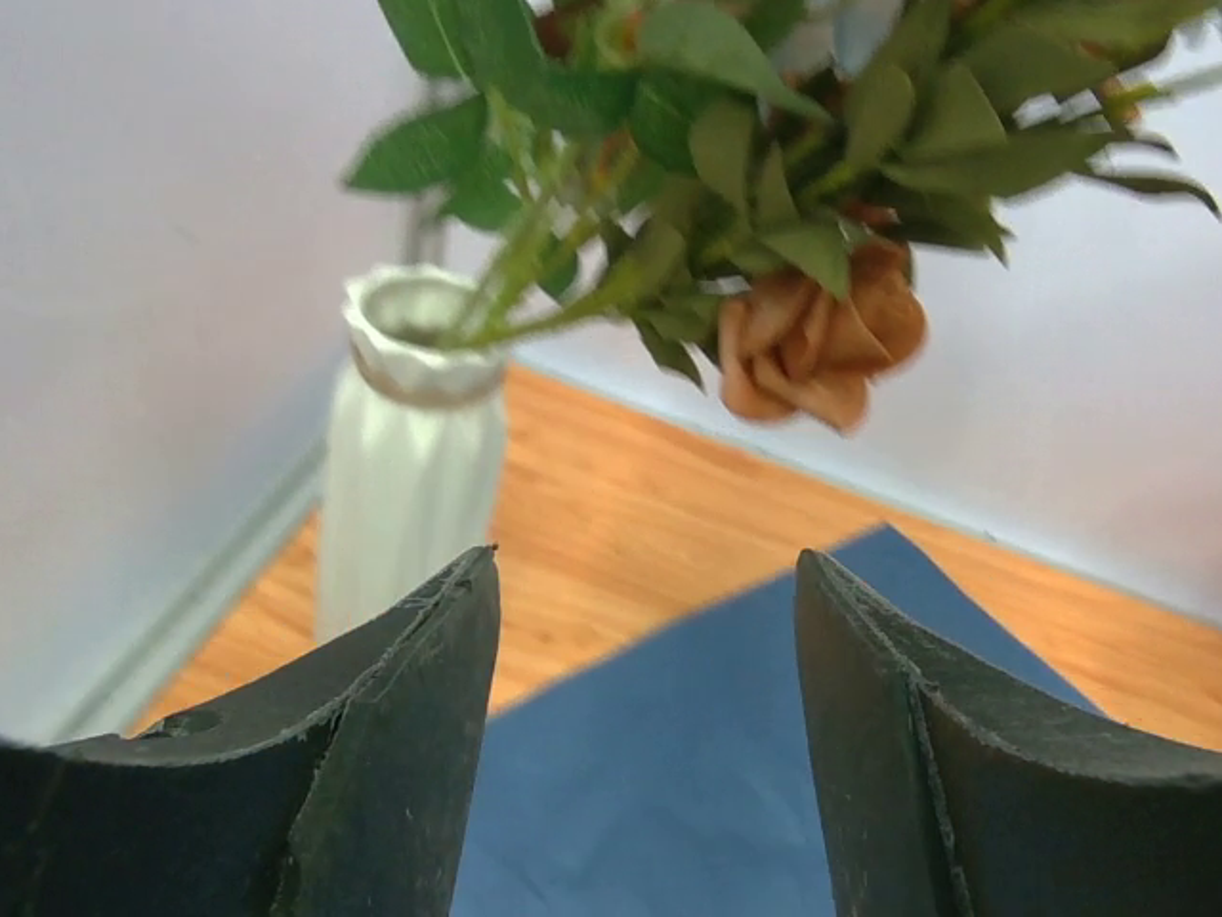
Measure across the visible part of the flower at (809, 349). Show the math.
True size: about 5.1 cm
Edges: (723, 372), (924, 319)
Size in pixels = sqrt((924 - 723)^2 + (372 - 319)^2) = 208 px
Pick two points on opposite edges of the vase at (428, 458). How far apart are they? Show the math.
True size: about 7.3 cm
Edges: (328, 450), (501, 465)
Size in pixels = sqrt((501 - 328)^2 + (465 - 450)^2) = 174 px
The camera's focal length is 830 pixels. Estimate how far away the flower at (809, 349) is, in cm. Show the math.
Depth = focal length * true size / size in pixels = 830 * 5.1 / 208 = 20.4 cm
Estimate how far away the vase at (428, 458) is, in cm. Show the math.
Depth = focal length * true size / size in pixels = 830 * 7.3 / 174 = 34.8 cm
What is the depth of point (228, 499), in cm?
52.3
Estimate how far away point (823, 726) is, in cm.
12.1
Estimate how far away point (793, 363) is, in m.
0.181
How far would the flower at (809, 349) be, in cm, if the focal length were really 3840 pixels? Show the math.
Depth = focal length * true size / size in pixels = 3840 * 5.1 / 208 = 94.2 cm
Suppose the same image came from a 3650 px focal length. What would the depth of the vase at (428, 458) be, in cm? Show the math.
Depth = focal length * true size / size in pixels = 3650 * 7.3 / 174 = 153.1 cm
